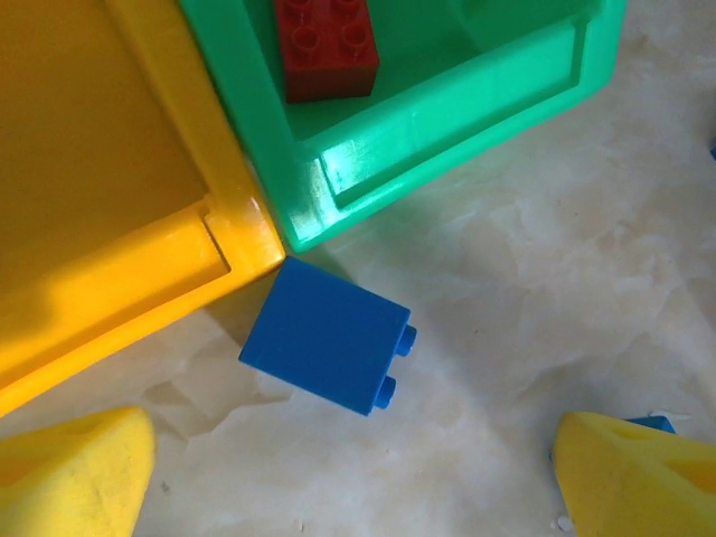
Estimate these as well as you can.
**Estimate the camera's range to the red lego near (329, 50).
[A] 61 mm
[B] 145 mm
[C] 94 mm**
[B] 145 mm

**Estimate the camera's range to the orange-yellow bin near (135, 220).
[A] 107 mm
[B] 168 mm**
[A] 107 mm

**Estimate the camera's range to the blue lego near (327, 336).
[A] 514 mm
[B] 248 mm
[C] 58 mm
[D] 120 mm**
[D] 120 mm

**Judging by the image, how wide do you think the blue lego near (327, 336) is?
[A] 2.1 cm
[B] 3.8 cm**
[B] 3.8 cm

